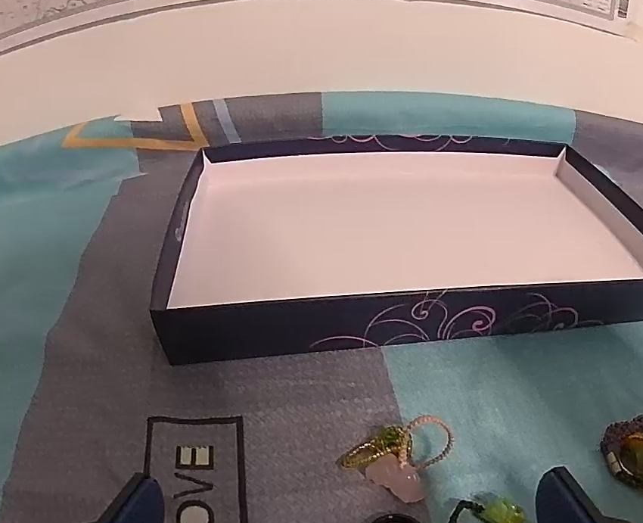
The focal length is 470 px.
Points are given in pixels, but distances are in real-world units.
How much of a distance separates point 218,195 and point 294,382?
0.179 m

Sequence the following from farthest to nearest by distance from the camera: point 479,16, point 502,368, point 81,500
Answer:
point 479,16 → point 502,368 → point 81,500

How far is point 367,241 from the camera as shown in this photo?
0.898ft

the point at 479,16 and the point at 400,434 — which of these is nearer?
the point at 400,434

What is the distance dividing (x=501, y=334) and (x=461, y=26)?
1.013 ft

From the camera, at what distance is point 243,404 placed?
181 millimetres

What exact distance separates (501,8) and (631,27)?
0.515 feet

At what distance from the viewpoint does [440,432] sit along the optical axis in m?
0.168

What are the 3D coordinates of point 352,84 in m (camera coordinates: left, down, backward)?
(-0.027, -0.164, -0.406)

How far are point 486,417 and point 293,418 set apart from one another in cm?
7.9

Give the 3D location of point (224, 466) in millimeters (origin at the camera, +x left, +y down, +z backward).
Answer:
(37, 74, -156)

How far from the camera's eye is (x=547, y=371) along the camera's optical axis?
0.626 feet

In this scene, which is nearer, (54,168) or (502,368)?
(502,368)

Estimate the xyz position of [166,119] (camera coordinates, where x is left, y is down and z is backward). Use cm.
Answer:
(13.7, -13.0, -38.8)

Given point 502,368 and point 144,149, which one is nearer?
point 502,368

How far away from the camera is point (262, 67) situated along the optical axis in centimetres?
39.2

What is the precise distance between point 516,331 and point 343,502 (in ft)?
0.391

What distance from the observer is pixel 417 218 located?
296 millimetres

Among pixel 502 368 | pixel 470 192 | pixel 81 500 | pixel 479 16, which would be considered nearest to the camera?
pixel 81 500

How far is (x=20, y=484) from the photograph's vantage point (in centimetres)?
14.3

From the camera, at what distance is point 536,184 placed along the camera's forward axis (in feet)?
1.147

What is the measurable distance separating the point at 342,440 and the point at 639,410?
0.138 meters

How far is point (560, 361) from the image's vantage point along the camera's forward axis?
195mm
